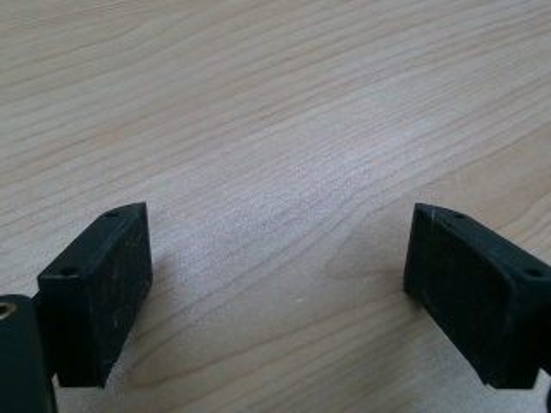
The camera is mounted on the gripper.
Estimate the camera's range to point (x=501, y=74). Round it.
15 centimetres
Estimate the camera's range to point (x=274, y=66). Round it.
15 centimetres
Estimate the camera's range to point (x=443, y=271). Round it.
8 centimetres
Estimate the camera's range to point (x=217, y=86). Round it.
14 centimetres
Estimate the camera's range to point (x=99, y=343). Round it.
6 centimetres
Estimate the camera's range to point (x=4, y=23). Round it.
15 centimetres
